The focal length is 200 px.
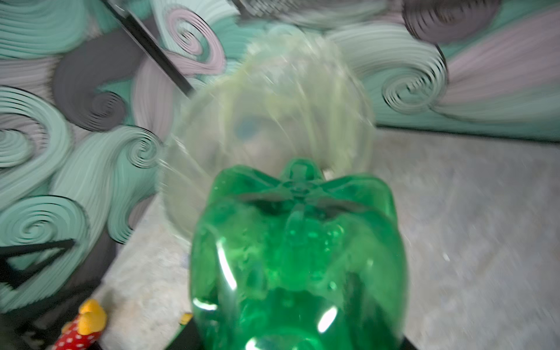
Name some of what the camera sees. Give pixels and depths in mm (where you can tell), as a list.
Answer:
- bin (272,106): 336 mm
- green bottle (297,257)

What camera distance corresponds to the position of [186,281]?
19.36 inches

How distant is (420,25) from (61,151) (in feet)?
2.741

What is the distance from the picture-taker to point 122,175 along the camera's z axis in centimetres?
62.4

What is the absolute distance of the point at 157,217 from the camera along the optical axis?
61.8 cm

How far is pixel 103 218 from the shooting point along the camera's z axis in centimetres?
60.2

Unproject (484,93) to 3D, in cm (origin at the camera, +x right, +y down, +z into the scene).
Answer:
(37.8, -14.2, 37.9)

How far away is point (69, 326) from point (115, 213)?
271 millimetres

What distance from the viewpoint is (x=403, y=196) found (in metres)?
0.418

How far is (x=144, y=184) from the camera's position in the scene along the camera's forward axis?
686 millimetres

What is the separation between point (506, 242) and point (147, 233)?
847mm

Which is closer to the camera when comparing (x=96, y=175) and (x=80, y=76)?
(x=80, y=76)

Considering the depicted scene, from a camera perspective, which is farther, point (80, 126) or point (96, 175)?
point (96, 175)

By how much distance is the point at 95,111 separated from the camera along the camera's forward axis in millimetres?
542

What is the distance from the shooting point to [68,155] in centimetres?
51.3

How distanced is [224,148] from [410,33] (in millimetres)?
376

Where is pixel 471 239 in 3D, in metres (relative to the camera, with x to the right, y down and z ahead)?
(0.326, 0.112, 0.349)

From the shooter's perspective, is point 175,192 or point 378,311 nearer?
point 378,311
